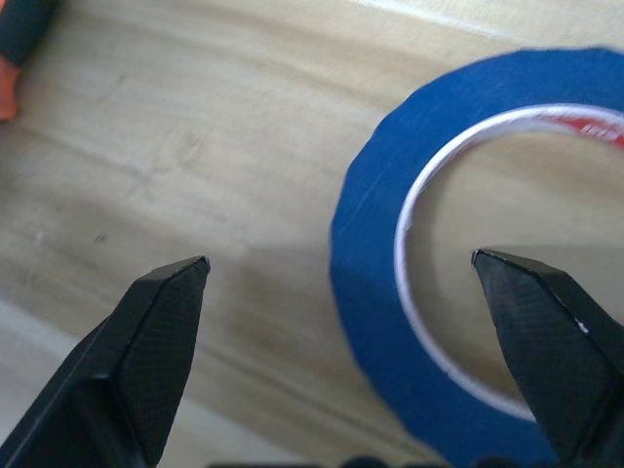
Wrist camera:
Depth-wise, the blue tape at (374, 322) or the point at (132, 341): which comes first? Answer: the point at (132, 341)
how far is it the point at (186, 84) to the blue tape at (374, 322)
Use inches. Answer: 4.0 inches
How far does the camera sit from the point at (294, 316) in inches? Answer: 4.3 inches
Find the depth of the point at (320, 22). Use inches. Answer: 5.0 inches
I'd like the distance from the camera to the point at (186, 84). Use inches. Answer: 5.2 inches
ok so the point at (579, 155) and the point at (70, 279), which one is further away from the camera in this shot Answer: the point at (70, 279)
